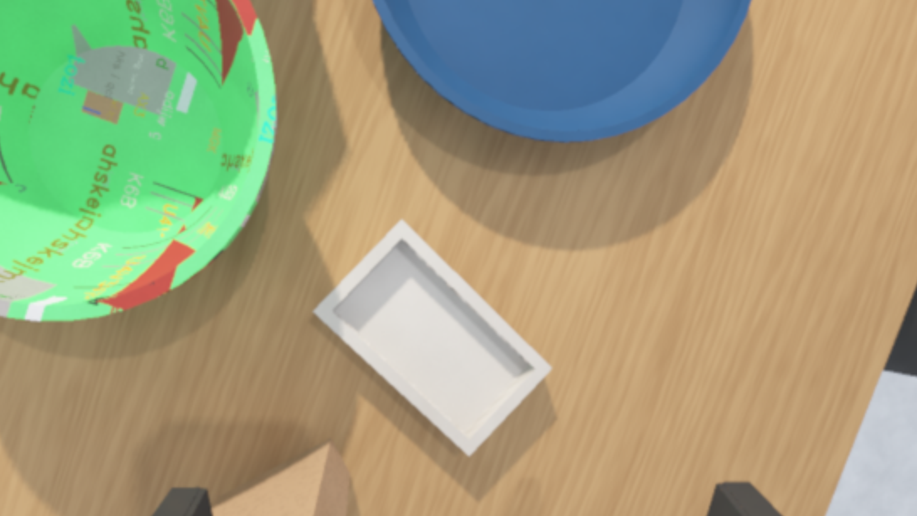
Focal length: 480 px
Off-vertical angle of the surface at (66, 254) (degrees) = 33
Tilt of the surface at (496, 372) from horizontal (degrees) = 0
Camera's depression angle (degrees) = 79
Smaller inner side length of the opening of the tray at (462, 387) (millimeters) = 35
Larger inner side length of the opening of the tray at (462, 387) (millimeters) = 66
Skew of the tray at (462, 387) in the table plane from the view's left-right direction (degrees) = 44
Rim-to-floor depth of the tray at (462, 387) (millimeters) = 8
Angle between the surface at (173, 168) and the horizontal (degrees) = 0
